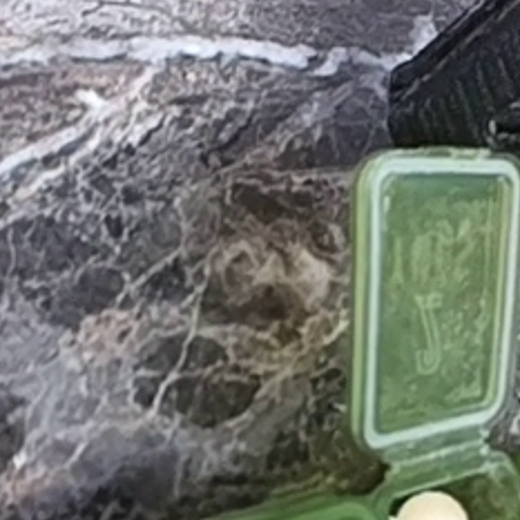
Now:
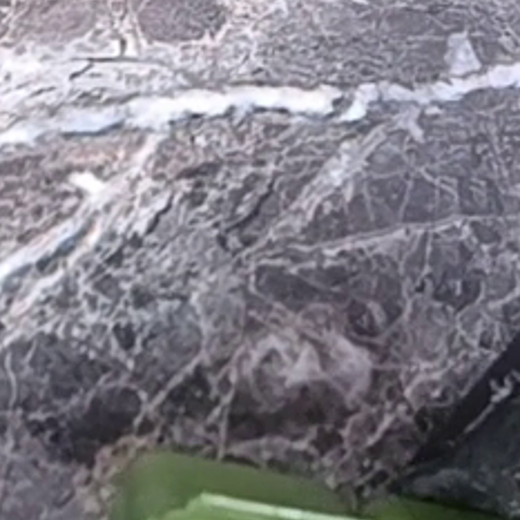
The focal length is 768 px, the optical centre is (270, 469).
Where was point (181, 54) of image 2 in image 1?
[179, 6]
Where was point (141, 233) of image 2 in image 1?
[134, 144]
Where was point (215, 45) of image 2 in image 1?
[209, 2]
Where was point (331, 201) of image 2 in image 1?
[301, 138]
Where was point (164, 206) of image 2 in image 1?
[155, 125]
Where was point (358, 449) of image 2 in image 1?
[314, 346]
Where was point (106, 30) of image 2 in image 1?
out of view
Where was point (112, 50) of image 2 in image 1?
out of view
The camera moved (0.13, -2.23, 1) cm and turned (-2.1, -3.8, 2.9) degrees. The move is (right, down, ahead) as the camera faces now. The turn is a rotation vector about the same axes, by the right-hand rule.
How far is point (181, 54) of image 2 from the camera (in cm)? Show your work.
Same point in image 1: (179, 6)
Lens distortion: too large to triangulate
Depth by eye ≈ 11.2 cm
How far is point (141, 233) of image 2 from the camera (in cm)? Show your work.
Same point in image 1: (134, 144)
Lens distortion: too large to triangulate
Depth by eye ≈ 10.6 cm
